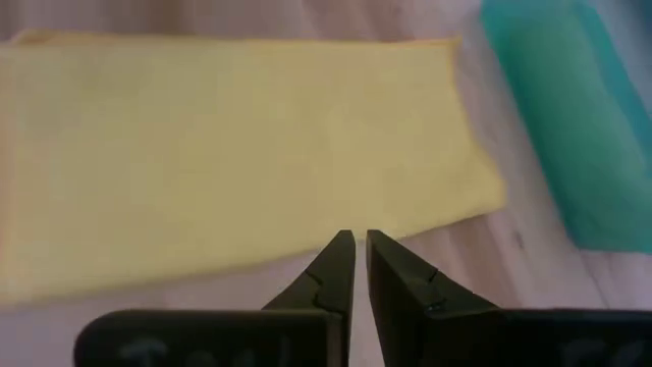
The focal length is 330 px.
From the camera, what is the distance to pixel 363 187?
0.222m

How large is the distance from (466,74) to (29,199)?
0.309 metres

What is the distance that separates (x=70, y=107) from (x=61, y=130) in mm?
15

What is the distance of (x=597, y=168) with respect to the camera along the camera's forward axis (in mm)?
238

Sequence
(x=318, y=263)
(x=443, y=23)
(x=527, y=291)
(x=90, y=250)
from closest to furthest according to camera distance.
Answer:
1. (x=318, y=263)
2. (x=90, y=250)
3. (x=527, y=291)
4. (x=443, y=23)

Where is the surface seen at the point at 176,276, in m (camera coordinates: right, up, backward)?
(-0.080, -0.049, -0.176)

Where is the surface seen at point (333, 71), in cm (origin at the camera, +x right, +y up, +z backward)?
(0.5, 8.3, -24.1)

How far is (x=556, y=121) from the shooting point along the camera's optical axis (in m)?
0.256

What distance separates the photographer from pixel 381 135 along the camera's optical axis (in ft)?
0.780

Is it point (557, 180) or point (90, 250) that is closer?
point (90, 250)

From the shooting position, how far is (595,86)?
236 mm

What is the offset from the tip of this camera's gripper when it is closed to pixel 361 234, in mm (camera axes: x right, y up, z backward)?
(12, -13, -103)

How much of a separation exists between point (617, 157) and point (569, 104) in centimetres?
4.9

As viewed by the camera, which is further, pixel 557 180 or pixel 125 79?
pixel 557 180

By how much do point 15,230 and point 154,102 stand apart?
95mm

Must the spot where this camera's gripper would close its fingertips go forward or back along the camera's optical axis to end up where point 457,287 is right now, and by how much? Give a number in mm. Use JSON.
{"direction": "back", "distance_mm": 42}

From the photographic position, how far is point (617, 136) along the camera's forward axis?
0.752 feet

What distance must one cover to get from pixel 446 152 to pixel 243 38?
16.8 cm

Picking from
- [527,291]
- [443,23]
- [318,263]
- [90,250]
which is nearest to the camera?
[318,263]

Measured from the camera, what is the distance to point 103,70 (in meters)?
0.195

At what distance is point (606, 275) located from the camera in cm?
26.2

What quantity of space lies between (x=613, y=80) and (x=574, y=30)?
0.150 meters

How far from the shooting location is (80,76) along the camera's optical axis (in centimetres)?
19.1

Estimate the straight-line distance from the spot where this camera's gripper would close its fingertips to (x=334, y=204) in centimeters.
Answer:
10.4

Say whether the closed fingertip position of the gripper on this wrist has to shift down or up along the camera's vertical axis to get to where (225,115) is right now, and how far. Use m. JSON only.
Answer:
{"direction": "up", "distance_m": 0.062}

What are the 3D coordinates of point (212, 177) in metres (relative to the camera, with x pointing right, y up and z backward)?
(-0.068, 0.004, -0.196)
